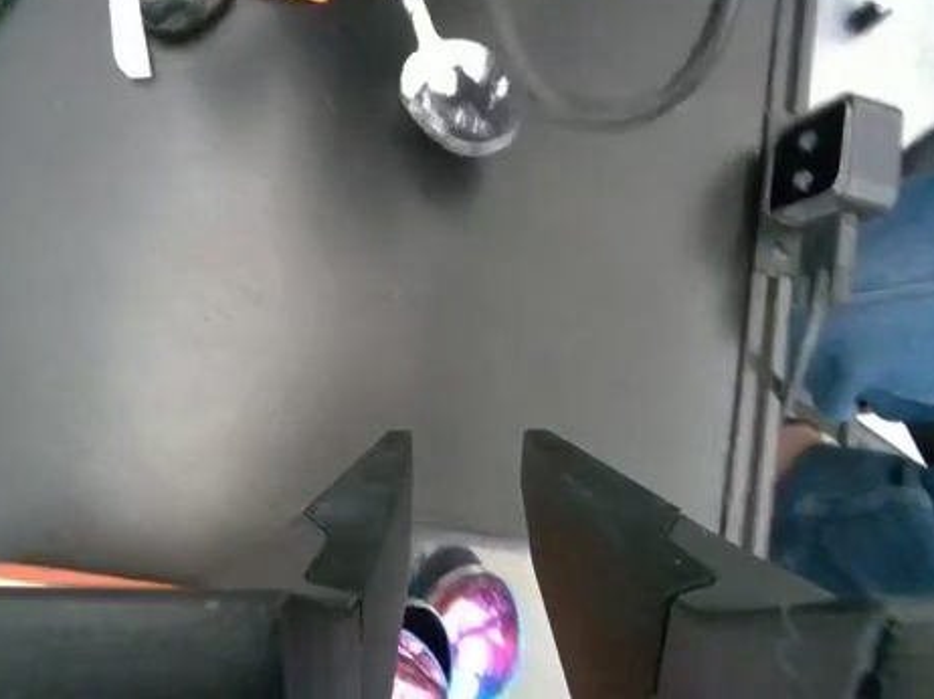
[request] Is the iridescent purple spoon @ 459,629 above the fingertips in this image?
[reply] no
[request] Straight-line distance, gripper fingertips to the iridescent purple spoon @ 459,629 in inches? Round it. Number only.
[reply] 6
